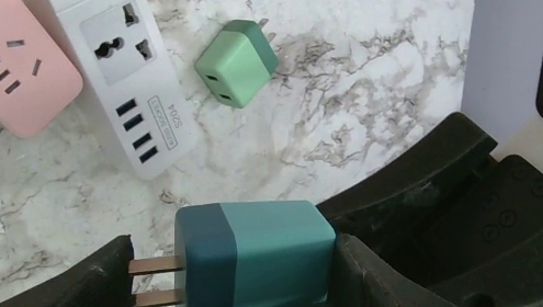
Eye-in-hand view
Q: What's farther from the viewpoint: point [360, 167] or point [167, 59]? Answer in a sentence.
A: Checking point [360, 167] against point [167, 59], the farther from the camera turns out to be point [360, 167].
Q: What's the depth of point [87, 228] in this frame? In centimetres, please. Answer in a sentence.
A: The distance between the lens and point [87, 228] is 28.5cm.
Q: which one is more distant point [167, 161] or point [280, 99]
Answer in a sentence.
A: Depth comparison of point [167, 161] and point [280, 99]: the farther is point [280, 99].
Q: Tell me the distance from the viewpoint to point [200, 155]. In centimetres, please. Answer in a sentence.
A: Looking through the camera, point [200, 155] is about 34.0cm away.
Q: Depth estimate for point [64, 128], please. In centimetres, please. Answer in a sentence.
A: From the lens, point [64, 128] is about 26.2cm away.
